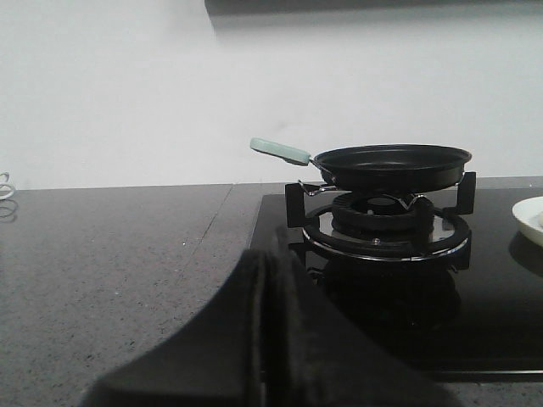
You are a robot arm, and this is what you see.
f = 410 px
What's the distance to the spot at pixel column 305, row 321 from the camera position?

8.0 cm.

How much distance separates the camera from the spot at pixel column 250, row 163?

74.9 cm.

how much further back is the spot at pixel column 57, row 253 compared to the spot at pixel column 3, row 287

7.4 cm.

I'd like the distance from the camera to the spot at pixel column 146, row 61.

70.6 cm.

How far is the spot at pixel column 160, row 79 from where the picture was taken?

71.3 cm.

